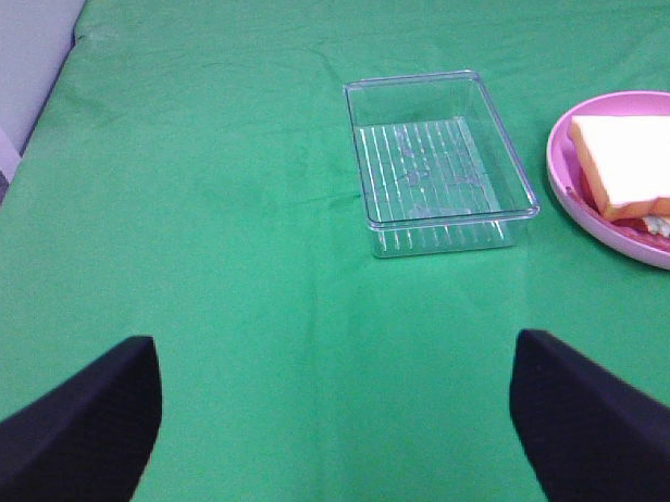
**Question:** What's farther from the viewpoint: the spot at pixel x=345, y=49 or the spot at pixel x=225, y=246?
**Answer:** The spot at pixel x=345, y=49.

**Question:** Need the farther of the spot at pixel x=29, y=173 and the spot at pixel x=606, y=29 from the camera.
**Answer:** The spot at pixel x=606, y=29.

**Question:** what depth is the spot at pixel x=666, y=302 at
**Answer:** 411 mm.

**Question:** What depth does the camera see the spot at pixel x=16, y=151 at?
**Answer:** 549 mm.

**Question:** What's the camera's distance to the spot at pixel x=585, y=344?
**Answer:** 391 mm.

